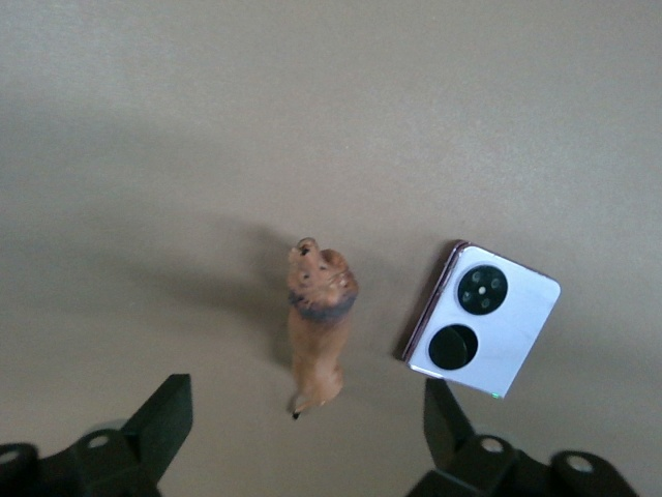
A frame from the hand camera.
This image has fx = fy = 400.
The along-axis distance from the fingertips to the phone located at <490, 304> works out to 6.8 centimetres.
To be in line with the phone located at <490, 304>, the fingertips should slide 10.0 centimetres to the right.
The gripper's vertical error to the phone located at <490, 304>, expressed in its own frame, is 2.7 centimetres up.
